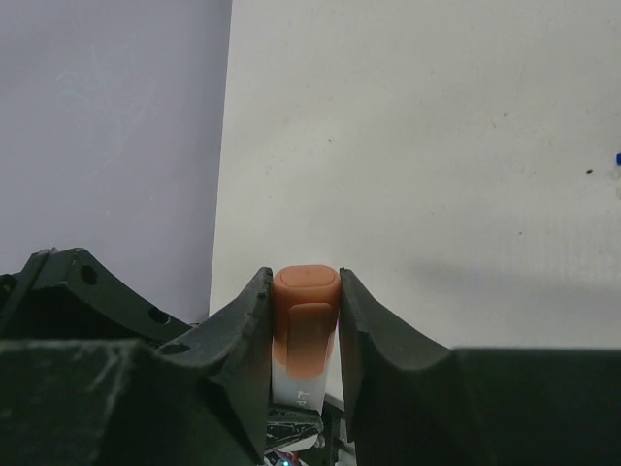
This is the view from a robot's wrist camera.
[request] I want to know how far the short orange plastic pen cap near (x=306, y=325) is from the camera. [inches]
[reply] 5.1 inches
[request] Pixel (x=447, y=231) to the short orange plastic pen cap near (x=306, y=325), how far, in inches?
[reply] 7.9 inches
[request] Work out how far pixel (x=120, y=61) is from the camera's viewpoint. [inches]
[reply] 25.4 inches
